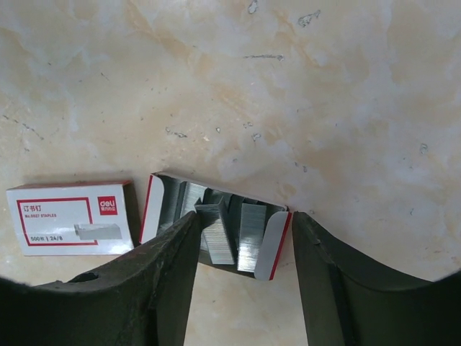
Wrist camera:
**Question:** Can u tell how long the small cardboard box @ x=76, y=219 is
**Answer:** 2.7 inches

